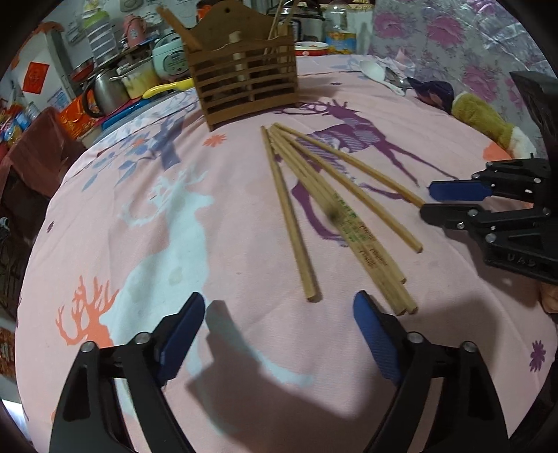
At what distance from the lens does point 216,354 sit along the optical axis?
0.105 m

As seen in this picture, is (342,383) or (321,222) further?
(321,222)

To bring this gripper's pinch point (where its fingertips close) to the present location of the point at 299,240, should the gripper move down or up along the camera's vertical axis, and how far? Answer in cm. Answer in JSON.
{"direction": "up", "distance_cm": 3.2}

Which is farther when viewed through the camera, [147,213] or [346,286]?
[147,213]

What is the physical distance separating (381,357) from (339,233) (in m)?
0.090

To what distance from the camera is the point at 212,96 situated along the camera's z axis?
0.754ft

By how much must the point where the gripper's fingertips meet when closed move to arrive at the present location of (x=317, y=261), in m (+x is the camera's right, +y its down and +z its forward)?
(0.024, -0.019, 0.004)

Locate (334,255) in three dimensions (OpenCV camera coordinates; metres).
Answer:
(0.035, 0.012, 0.135)

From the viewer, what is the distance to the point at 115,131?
35.0 centimetres

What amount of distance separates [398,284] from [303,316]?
60 millimetres

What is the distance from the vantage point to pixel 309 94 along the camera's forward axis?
0.980ft

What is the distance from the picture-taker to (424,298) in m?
0.109

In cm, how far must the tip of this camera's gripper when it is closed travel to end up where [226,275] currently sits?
3.6

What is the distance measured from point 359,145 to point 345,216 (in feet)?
0.351

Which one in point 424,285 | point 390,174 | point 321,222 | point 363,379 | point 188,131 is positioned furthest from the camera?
point 188,131

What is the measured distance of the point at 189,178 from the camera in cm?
19.6

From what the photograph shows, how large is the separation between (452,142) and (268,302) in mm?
307

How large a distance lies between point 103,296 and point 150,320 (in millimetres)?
59

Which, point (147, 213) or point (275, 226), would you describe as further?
point (147, 213)

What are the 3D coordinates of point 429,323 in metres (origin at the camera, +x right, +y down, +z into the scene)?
(0.091, 0.053, 0.100)

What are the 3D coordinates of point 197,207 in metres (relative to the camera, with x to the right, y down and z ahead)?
(-0.070, -0.025, 0.172)

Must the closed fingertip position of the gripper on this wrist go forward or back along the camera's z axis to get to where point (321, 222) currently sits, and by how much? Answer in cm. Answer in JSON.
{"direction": "forward", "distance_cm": 2.0}

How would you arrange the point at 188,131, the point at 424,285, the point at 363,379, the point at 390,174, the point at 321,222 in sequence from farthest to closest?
the point at 188,131, the point at 390,174, the point at 321,222, the point at 424,285, the point at 363,379

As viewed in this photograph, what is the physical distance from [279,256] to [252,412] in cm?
9.7

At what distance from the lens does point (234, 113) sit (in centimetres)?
25.8

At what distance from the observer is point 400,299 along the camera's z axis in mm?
108

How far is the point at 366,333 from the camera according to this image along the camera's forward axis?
9.2 cm
